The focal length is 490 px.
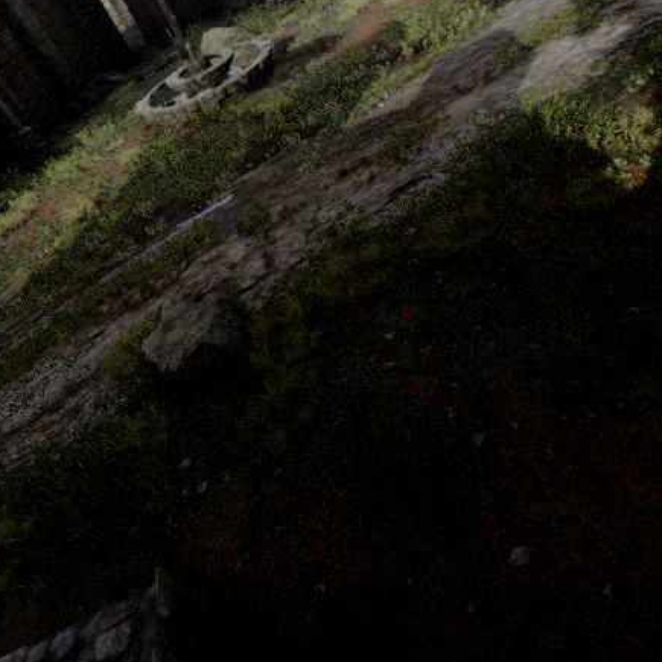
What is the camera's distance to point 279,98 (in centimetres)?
1026

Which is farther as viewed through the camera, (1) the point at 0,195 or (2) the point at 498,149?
(1) the point at 0,195

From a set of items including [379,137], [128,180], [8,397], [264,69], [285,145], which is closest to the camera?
[8,397]

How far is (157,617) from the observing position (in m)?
3.48

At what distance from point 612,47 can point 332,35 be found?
7.85 metres

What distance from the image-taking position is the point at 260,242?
23.6 ft

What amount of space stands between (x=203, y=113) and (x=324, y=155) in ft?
18.1

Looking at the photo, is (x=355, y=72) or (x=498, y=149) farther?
(x=355, y=72)

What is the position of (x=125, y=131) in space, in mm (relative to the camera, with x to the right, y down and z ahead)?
(-6345, -6183, 14224)

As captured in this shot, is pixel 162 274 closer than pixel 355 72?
Yes

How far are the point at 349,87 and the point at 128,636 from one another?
31.9 ft

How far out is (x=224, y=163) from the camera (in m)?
9.49

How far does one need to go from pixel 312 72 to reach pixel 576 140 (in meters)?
7.28

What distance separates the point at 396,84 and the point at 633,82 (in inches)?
158

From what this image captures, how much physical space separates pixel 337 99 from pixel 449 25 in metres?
2.69

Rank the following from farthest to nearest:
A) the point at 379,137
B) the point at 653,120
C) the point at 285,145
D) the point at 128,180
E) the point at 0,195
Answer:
the point at 0,195 → the point at 128,180 → the point at 285,145 → the point at 379,137 → the point at 653,120

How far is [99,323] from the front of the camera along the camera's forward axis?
7446 mm

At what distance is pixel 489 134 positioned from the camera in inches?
257

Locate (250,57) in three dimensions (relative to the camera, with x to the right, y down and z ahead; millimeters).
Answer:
(-2324, -7886, 13038)

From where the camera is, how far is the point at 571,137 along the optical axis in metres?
5.60

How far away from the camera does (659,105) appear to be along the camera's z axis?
18.6 ft

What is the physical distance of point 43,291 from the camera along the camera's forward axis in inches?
341

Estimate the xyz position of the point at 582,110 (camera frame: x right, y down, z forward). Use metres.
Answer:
(3.24, -2.87, 6.03)
